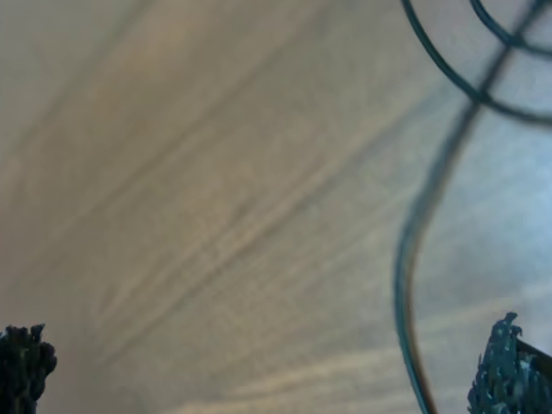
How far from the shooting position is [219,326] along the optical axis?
342mm

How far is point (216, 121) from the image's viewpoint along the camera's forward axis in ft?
1.194

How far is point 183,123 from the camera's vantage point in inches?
15.33

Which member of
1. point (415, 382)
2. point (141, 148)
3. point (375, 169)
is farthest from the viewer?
point (141, 148)

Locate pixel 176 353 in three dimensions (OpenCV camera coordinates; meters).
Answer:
(-0.081, 0.119, 0.368)

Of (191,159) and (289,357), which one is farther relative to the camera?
(191,159)

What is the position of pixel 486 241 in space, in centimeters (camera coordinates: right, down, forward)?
(10.9, 1.8, 23.6)

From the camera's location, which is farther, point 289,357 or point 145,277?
point 145,277

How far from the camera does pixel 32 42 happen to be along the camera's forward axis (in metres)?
0.451

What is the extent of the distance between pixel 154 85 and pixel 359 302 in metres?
0.280

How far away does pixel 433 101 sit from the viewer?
0.849 feet

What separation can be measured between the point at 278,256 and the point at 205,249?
0.073 meters

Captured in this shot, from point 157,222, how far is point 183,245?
4.1 cm

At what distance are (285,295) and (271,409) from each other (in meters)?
0.077

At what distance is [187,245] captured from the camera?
0.371 meters

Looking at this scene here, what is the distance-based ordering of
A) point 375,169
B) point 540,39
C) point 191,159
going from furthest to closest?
1. point 191,159
2. point 375,169
3. point 540,39

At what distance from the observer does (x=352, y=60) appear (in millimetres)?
293

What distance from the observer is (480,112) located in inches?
9.55

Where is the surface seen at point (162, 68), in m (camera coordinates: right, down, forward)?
(-0.106, -0.130, 0.414)

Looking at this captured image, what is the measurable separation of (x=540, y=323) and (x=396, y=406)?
9.0 centimetres

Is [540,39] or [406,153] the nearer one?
[540,39]

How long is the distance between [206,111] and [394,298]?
21.3 cm

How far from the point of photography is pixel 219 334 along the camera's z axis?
1.120ft
